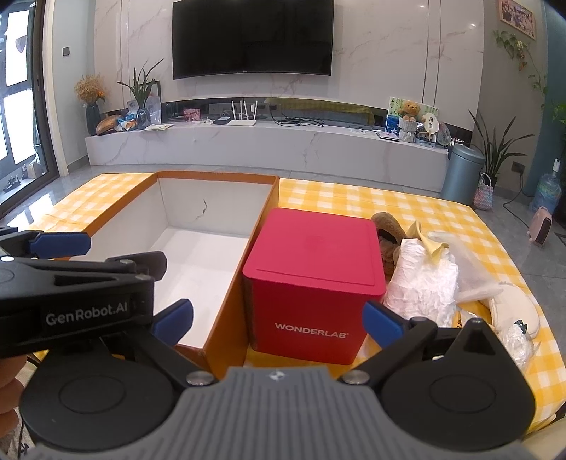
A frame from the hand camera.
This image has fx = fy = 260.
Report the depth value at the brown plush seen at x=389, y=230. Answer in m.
About 0.316 m.

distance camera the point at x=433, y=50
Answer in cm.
Maybe 124.1 cm.

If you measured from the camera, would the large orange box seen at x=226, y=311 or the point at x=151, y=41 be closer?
The nearer one is the large orange box seen at x=226, y=311.

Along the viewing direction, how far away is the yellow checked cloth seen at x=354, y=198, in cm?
That's 56.0 cm.

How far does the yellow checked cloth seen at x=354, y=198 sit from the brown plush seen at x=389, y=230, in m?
About 0.257 m, straight-line.

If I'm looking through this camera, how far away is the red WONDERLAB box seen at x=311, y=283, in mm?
Roughly 194 mm.

